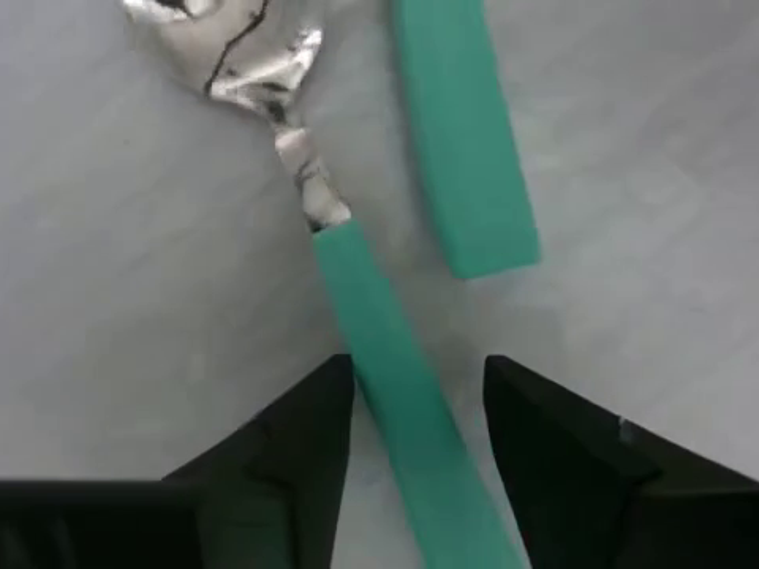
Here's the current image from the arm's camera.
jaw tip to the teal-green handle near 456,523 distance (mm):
31
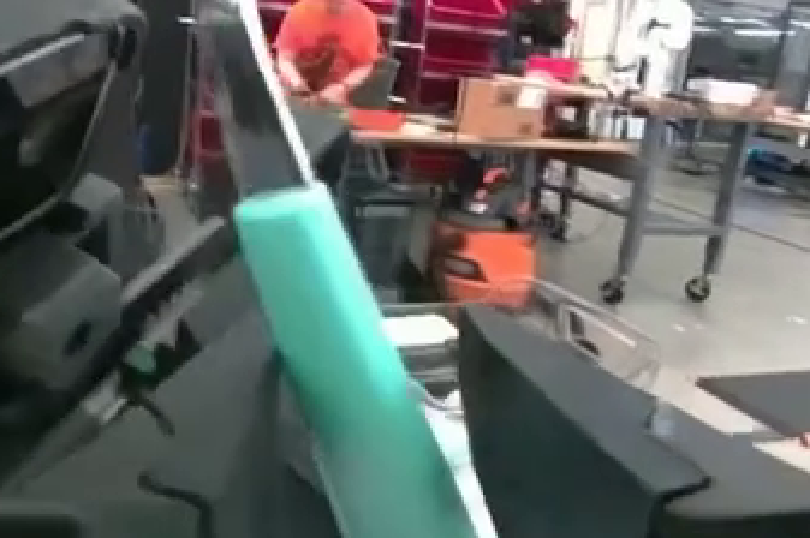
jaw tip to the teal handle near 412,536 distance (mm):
27
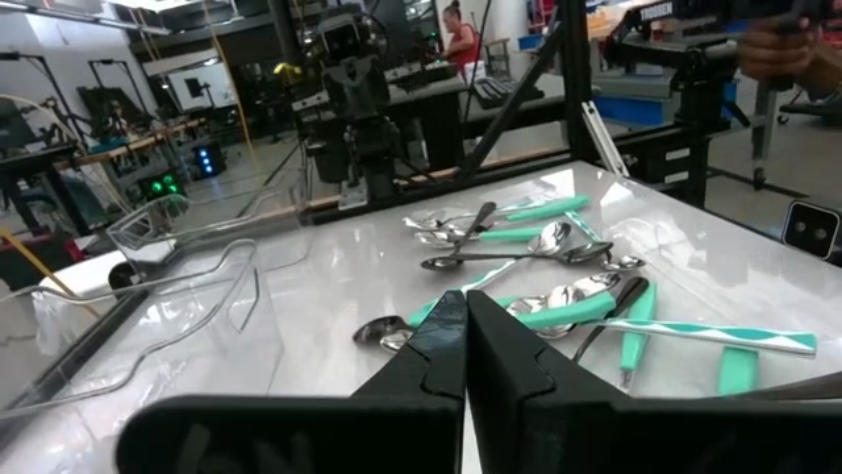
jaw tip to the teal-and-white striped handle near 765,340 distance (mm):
258
